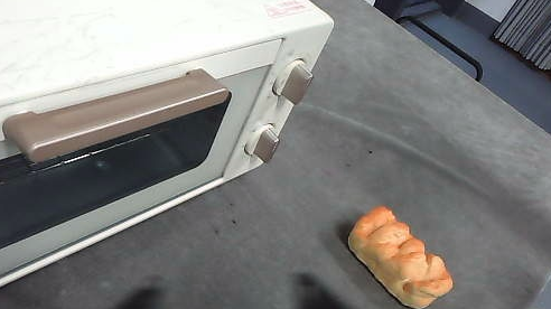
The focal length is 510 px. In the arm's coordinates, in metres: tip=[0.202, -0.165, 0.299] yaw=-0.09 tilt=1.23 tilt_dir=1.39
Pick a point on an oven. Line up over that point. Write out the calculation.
Oven: pixel (89, 67)
Going straight down, the gripper lands: below the picture
Offset right in the picture ≈ -0.067 m
Offset up in the picture ≈ 0.177 m
Picture right, in the arm's axes = (cos(yaw), sin(yaw)) = (cos(-0.09), sin(-0.09)) = (0.996, -0.090)
Picture up, in the arm's axes = (-sin(yaw), cos(yaw)) = (0.090, 0.996)
Move = offset right · picture right + offset up · picture up = -0.067 · (0.996, -0.090) + 0.177 · (0.090, 0.996) = (-0.051, 0.182) m
Goal = tip + move = (0.202, -0.165) + (-0.051, 0.182) = (0.151, 0.017) m
Length of the move = √((-0.051)² + 0.182²) = 0.189 m
Lined up before moving (within 0.02 m)? 0.189 ≥ 0.02, so no
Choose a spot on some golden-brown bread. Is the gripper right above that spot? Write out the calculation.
Golden-brown bread: pixel (400, 255)
Going straight down, the gripper lands: below the picture
Offset right in the picture ≈ 0.231 m
Offset up in the picture ≈ 0.249 m
Picture right, in the arm's axes = (cos(yaw), sin(yaw)) = (cos(-0.09), sin(-0.09)) = (0.996, -0.090)
Picture up, in the arm's axes = (-sin(yaw), cos(yaw)) = (0.090, 0.996)
Move = offset right · picture right + offset up · picture up = 0.231 · (0.996, -0.090) + 0.249 · (0.090, 0.996) = (0.252, 0.227) m
Goal = tip + move = (0.202, -0.165) + (0.252, 0.227) = (0.454, 0.062) m
Length of the move = √(0.252² + 0.227²) = 0.339 m
Lined up (within 0.02 m)? 0.339 ≥ 0.02, so no
